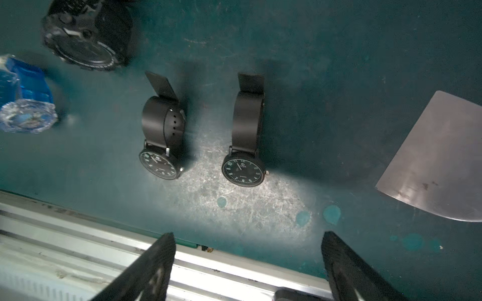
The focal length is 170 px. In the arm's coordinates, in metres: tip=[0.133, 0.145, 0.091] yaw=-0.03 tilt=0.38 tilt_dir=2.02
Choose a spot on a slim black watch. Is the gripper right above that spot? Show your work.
Slim black watch: at (243, 156)
Spot straight below the gripper: (261, 187)
Gap right in the picture ≈ -0.014 m
Gap up in the picture ≈ 0.037 m
Picture right, in the arm's axes = (cos(yaw), sin(yaw)) = (cos(-0.03), sin(-0.03)) = (1.000, -0.030)
Picture up, in the arm's axes = (-sin(yaw), cos(yaw)) = (0.030, 1.000)
Move = gap right * picture right + gap up * picture up = -0.014 * (1.000, -0.030) + 0.037 * (0.030, 1.000) = (-0.013, 0.037) m
Target = tip + move = (0.133, 0.145) + (-0.013, 0.037) = (0.120, 0.182) m
Distance to move = sqrt((-0.013)^2 + 0.037^2) = 0.039 m
Lined up (within 0.02 m)? 0.039 >= 0.02, so no
